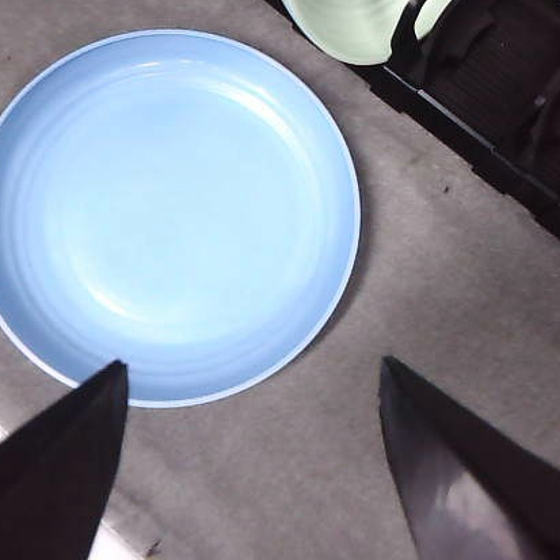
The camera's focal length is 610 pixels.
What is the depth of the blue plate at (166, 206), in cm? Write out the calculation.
True span ≈ 20.2 cm
Edge pixels: (164, 30), (164, 406)
Apparent span = 406 - 30 = 376 px
Depth = focal length × true span / apparent span = 610 × 20.2 / 376 = 32.8 cm
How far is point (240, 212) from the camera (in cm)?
34.0
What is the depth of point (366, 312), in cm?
33.5
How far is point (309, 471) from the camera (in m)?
0.316
